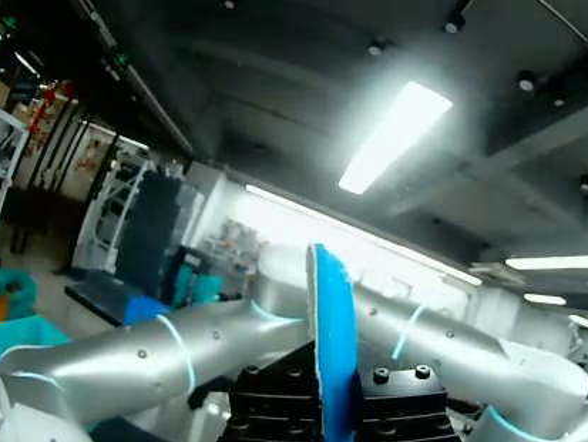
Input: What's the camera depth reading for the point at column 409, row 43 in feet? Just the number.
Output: 6.0
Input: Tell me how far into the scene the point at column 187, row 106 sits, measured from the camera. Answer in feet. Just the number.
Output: 11.7
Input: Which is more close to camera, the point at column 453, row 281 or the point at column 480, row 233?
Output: point at column 480, row 233
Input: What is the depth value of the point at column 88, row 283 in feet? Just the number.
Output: 5.5
